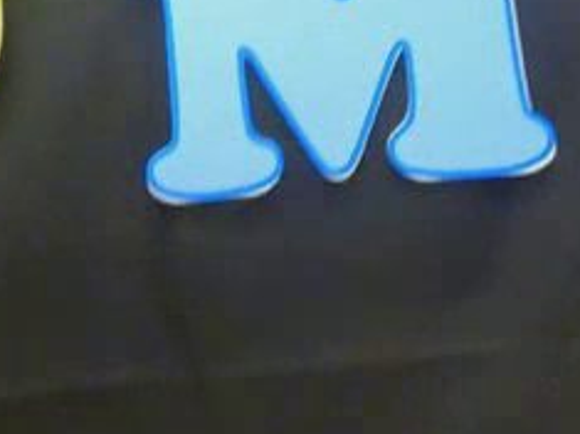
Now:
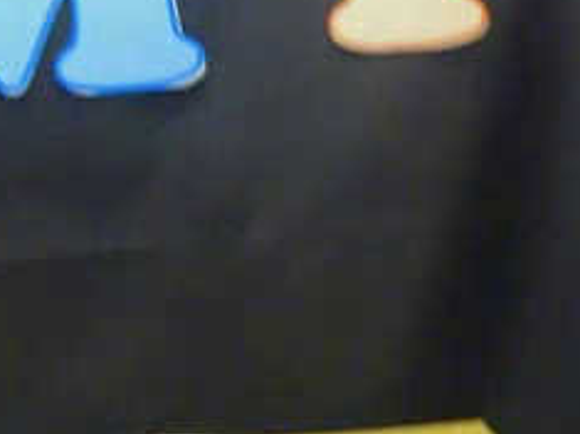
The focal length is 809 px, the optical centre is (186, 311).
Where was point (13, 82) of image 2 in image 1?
[338, 164]
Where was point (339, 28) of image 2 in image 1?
out of view
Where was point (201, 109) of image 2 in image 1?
[543, 198]
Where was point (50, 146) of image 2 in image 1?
[373, 238]
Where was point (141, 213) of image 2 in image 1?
[482, 314]
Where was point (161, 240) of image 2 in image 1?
[501, 343]
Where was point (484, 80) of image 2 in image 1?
out of view
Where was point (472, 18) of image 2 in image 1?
out of view
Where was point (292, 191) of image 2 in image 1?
out of view
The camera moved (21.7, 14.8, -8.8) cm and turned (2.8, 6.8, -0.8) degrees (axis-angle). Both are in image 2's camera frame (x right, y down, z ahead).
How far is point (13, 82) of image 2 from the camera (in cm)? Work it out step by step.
Match in image 1: (338, 164)
Lens distortion: too large to triangulate
Depth: about 74.3 cm
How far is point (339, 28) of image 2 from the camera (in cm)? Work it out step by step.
Match in image 1: out of view, so can't triangulate
Depth: about 72.7 cm
